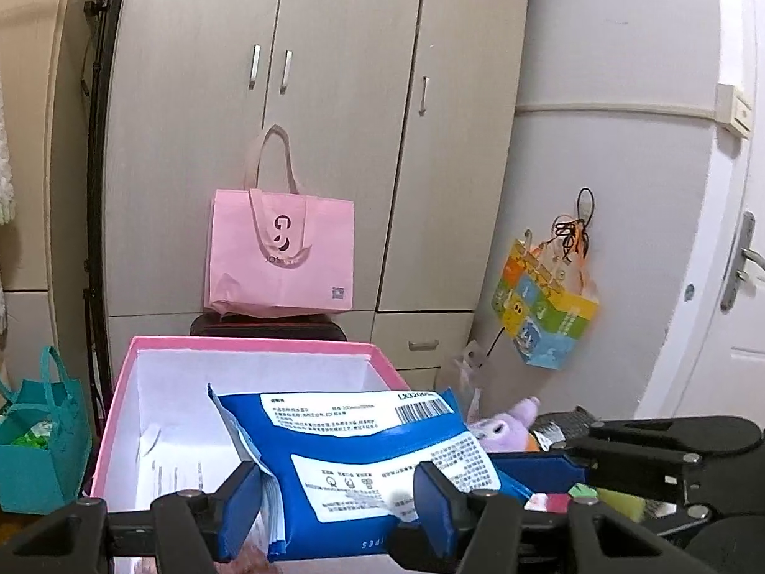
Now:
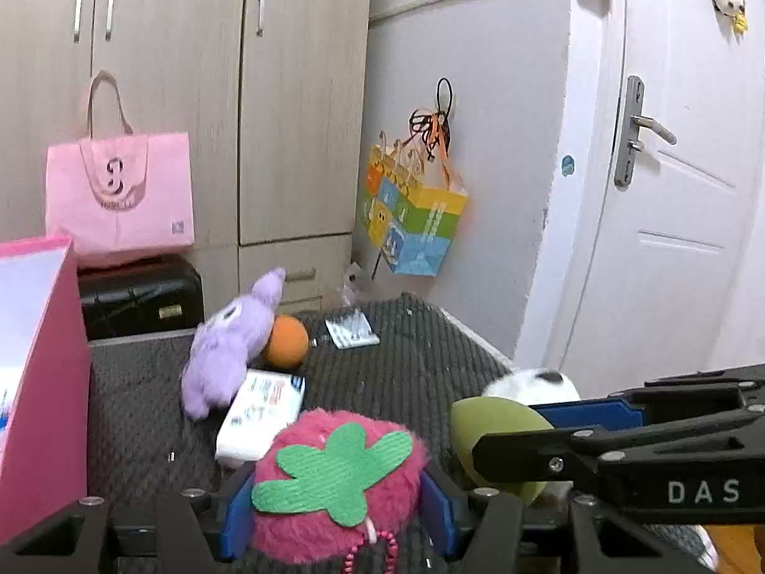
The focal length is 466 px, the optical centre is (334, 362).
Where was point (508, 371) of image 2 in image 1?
hidden
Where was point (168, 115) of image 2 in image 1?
[331, 179]
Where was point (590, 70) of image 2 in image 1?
[717, 207]
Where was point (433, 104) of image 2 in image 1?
[573, 210]
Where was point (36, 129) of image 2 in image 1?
[202, 169]
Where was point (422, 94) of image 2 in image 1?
[561, 195]
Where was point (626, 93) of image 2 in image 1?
[740, 228]
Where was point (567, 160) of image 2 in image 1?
[689, 288]
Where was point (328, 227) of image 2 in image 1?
[455, 304]
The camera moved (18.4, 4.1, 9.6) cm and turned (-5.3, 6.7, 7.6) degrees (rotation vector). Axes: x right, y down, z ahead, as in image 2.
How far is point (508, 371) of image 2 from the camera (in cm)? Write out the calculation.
Match in image 1: hidden, so can't triangulate
Depth by eye ≈ 40.0 cm
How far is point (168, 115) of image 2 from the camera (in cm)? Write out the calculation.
Match in image 1: (331, 179)
Lens distortion: too large to triangulate
Depth by eye ≈ 89.3 cm
